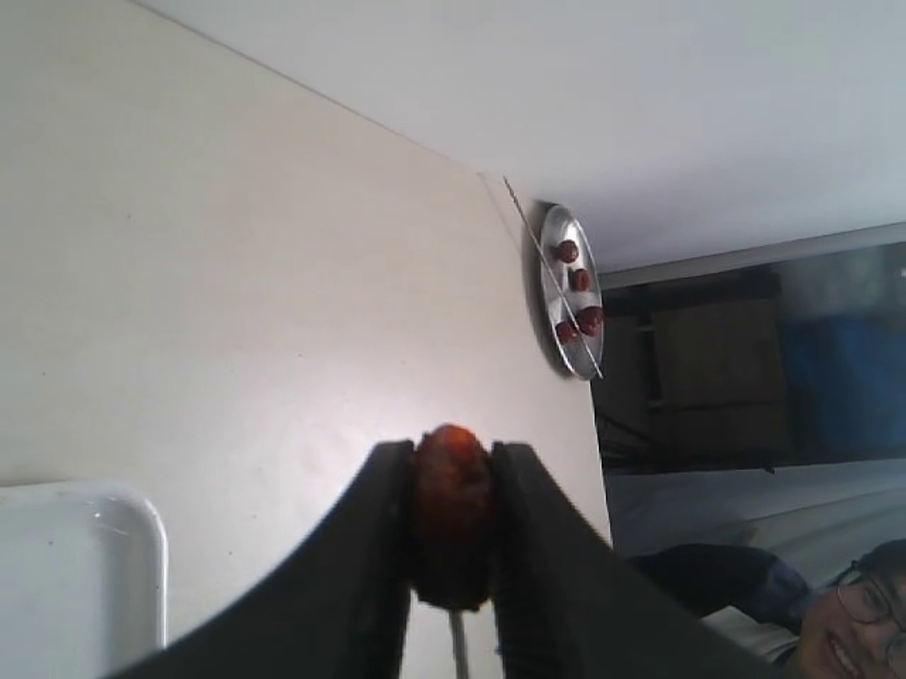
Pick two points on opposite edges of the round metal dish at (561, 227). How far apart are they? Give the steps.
Actual span ≈ 20.2 cm
Opposite edges: (558, 205), (585, 380)
Apparent span = √((585 - 558)² + (380 - 205)²) = 177 px
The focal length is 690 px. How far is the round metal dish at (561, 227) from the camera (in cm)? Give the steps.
Distance = focal length · actual span / apparent span = 690 · 20.2 / 177 = 78.7 cm
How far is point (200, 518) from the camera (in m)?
0.311
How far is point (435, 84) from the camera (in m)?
0.455
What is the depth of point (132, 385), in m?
0.292
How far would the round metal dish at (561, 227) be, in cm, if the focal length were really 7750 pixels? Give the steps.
Distance = focal length · actual span / apparent span = 7750 · 20.2 / 177 = 884.5 cm
